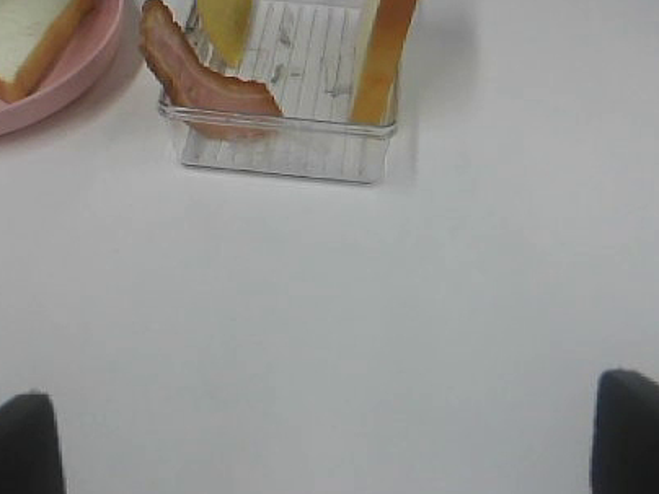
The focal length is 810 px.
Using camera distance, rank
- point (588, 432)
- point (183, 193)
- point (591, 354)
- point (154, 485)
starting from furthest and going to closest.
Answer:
point (183, 193) > point (591, 354) > point (588, 432) > point (154, 485)

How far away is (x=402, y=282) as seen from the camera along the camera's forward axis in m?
0.434

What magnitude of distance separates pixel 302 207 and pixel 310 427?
13.6 cm

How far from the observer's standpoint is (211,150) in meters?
0.468

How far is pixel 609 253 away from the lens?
0.453m

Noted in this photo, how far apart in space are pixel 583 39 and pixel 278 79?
217 millimetres

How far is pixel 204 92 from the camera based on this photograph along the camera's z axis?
0.474m

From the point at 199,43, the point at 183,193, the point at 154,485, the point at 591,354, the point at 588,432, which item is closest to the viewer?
the point at 154,485

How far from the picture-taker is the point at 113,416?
14.92 inches

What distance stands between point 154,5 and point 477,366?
252 mm

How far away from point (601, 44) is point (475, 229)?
0.658 ft

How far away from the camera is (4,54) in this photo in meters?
0.496

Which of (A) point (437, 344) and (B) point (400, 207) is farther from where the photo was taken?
(B) point (400, 207)

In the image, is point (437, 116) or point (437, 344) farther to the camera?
point (437, 116)

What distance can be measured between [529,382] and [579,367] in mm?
28

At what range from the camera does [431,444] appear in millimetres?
378

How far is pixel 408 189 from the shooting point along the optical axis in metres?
0.477

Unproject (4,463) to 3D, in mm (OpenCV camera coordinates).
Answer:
(-39, 26, 99)

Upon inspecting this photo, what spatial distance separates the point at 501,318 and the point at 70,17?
33.7 centimetres

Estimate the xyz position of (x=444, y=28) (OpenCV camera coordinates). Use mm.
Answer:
(81, -154, 574)

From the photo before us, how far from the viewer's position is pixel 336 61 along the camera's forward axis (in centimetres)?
54.7

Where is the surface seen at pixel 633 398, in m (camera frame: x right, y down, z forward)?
(0.040, 0.020, 0.108)

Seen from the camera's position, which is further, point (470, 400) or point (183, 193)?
point (183, 193)
